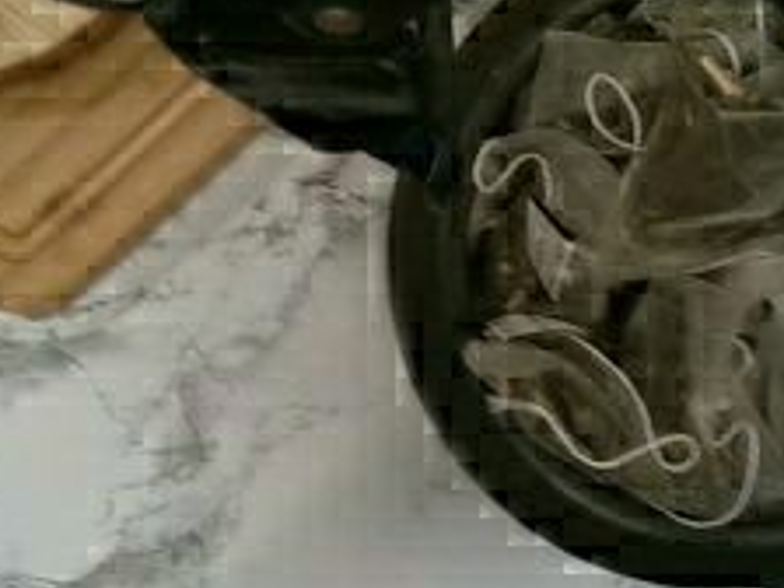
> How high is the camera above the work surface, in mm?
388 millimetres
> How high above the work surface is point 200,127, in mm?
19 millimetres
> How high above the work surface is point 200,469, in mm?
0 millimetres
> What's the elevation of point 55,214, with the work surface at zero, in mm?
20 millimetres
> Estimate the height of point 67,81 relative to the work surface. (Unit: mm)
20 millimetres
